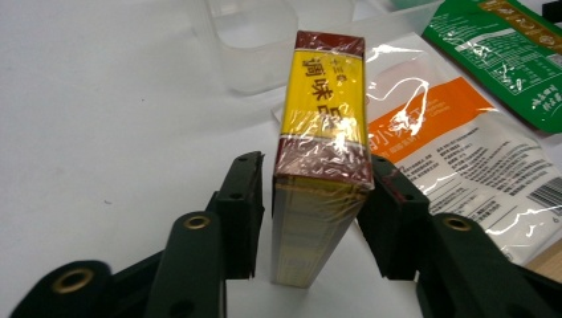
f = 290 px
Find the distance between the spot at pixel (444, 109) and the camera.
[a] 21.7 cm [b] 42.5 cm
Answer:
[a]
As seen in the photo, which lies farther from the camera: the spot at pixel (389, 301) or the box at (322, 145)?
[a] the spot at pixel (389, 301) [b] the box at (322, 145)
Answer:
[a]
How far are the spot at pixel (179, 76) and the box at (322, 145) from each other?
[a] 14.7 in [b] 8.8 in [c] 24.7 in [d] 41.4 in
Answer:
[b]
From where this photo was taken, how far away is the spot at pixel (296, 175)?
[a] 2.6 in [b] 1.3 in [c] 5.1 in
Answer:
[a]
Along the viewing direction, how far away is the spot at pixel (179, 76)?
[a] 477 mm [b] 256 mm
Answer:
[b]
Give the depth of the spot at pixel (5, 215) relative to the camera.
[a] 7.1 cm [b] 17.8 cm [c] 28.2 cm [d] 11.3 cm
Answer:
[b]
